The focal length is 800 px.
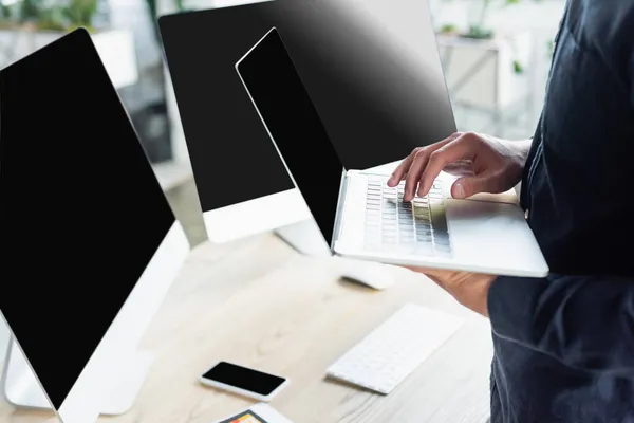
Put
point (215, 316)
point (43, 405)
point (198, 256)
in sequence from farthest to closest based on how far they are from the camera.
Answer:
point (198, 256) → point (215, 316) → point (43, 405)

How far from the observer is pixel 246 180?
4.25 ft

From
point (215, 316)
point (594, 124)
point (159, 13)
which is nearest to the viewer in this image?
point (594, 124)

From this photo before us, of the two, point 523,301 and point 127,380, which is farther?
point 127,380

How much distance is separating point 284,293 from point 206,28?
0.47 m

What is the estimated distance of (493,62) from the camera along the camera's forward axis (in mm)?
3461

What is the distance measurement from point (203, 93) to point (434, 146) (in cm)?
39

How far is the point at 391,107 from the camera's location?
1.36 metres

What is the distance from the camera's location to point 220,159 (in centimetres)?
127

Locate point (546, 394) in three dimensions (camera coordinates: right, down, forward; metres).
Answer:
(0.25, 0.20, 0.88)

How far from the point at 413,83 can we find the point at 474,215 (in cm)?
46

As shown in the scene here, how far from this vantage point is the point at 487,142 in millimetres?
1084

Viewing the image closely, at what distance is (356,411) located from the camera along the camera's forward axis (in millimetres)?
1061

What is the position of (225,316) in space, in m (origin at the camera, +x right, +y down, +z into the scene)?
(-0.15, 0.17, 1.32)

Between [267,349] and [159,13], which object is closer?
[267,349]

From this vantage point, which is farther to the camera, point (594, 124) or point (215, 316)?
point (215, 316)

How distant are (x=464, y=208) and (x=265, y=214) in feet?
1.32

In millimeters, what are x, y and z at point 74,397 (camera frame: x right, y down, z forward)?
(-263, 201, 865)

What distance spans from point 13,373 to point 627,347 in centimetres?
77

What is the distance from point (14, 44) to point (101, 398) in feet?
8.44

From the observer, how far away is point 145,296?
1.09m

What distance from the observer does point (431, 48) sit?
140cm

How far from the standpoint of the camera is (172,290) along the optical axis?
1420 millimetres
